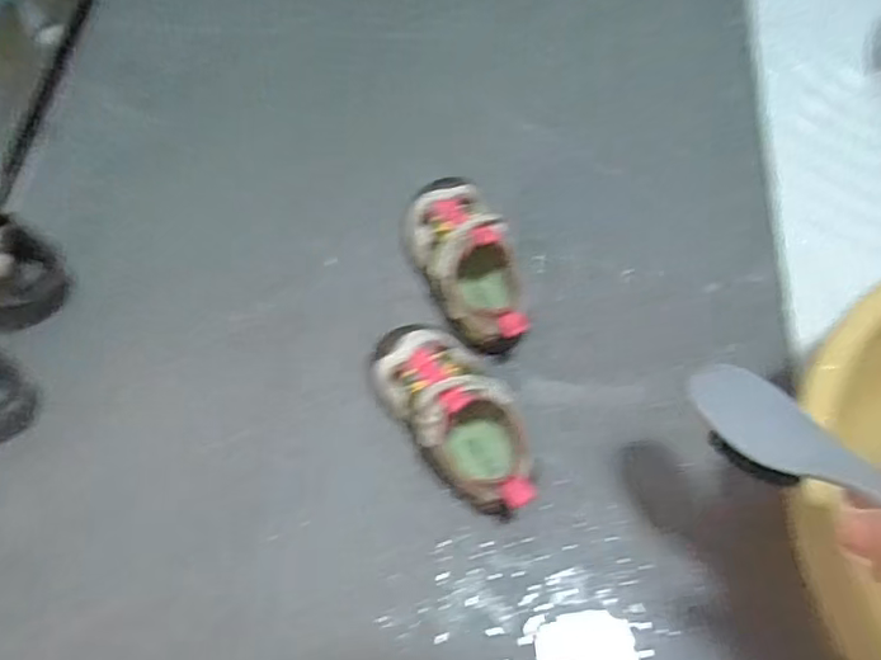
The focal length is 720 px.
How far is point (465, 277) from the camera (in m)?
0.537
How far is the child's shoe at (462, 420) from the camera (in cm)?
52.2
